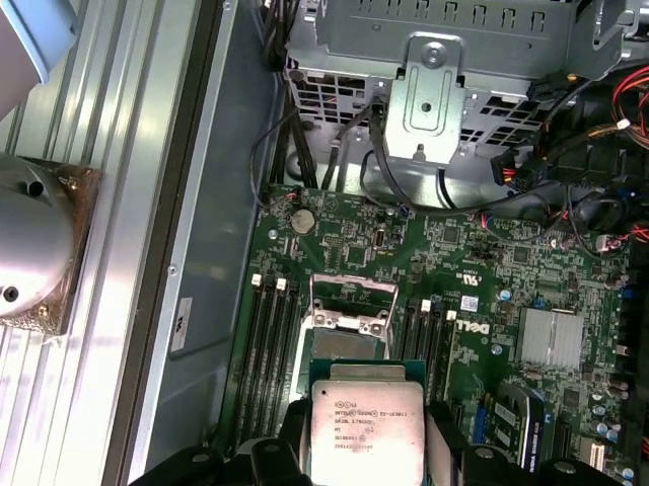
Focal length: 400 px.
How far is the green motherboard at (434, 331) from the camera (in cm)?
32.1
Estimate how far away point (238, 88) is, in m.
0.240
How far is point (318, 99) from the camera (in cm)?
31.6
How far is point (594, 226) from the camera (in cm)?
32.6
